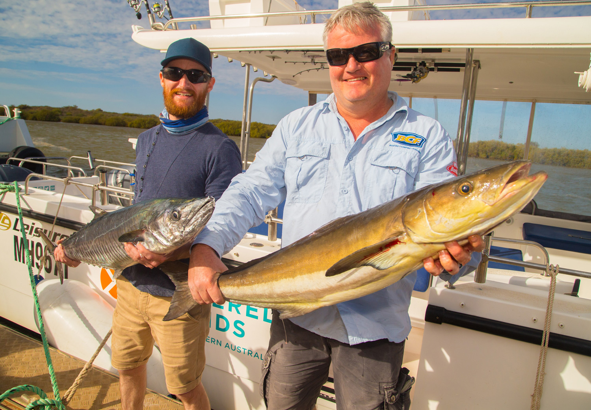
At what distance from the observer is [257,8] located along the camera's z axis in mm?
3982

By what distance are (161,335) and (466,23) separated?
3.24 metres

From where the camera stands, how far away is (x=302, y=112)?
2.00 m

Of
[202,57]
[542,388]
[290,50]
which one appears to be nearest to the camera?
[542,388]

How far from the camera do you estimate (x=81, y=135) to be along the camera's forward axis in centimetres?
5856

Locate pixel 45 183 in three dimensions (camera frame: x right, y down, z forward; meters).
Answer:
(-5.49, -0.48, 7.59)

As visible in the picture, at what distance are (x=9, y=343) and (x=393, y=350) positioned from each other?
4.37m

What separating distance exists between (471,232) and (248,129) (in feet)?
14.6

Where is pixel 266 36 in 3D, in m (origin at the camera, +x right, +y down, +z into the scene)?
(-0.28, -1.62, 3.32)

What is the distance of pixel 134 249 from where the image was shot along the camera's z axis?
6.42 feet

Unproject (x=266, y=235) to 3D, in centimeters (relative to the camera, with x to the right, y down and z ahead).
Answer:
(-32, 34, 378)

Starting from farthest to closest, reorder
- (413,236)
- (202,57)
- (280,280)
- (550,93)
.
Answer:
(550,93) > (202,57) > (280,280) > (413,236)

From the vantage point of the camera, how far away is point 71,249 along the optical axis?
2.55m

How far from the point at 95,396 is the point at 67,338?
1028 mm

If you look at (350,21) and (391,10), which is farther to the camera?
(391,10)

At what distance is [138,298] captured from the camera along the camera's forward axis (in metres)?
2.50

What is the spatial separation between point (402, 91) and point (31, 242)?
5.83 metres

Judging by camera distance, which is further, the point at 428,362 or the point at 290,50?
the point at 290,50

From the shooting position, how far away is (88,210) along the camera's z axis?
4.05 meters

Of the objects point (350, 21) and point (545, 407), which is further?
point (545, 407)

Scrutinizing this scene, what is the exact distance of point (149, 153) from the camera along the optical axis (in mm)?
2564

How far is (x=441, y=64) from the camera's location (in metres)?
4.06

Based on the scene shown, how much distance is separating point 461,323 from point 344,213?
4.11ft
